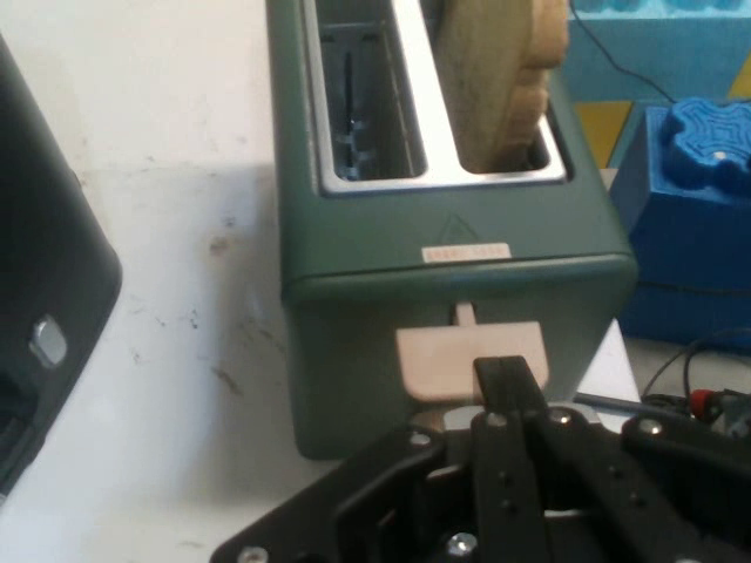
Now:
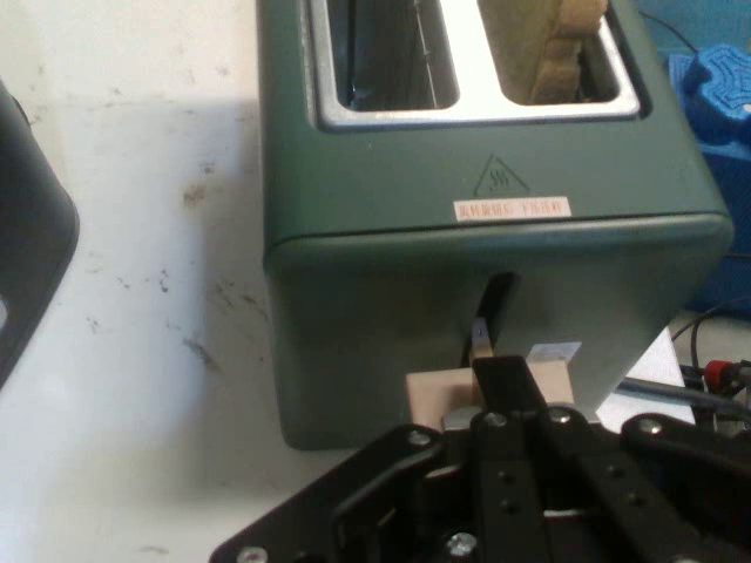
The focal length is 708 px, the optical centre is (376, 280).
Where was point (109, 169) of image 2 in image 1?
[146, 225]
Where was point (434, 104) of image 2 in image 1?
[411, 173]
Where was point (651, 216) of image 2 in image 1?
[572, 256]
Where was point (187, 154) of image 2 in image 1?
[211, 211]
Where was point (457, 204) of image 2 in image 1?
[424, 250]
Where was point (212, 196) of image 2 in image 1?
[234, 246]
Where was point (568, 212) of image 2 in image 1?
[508, 255]
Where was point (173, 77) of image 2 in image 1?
[198, 146]
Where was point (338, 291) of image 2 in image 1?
[337, 317]
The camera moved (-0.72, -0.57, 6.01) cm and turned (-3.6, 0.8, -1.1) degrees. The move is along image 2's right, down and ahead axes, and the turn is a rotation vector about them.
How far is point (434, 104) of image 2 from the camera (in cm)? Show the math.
In image 1: (411, 173)
Lens distortion: small
Without the rotation = (411, 173) rotated by (3.6, -0.8, 1.1) degrees = (404, 128)
Shift in x = 404 - 434 = -30 px
Pixels from centre = 404 - 376 = 28 px
Depth = (focal length · move right - pixels from centre · move ahead) / shift = (708 · (-0.72) - 28 · 6.01) / (-30) = (-509.76 - 168.28) / (-30) = -678.04 / (-30) = 22.6 cm
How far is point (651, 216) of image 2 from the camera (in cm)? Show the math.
In image 1: (572, 256)
Lens distortion: small
Without the rotation = (572, 256) rotated by (3.6, -0.8, 1.1) degrees = (563, 215)
Shift in x = 563 - 651 = -88 px
Pixels from centre = 563 - 376 = 187 px
Depth = (focal length · move right - pixels from centre · move ahead) / shift = (708 · (-0.72) - 187 · 6.01) / (-88) = (-509.76 - 1123.87) / (-88) = -1633.63 / (-88) = 18.6 cm
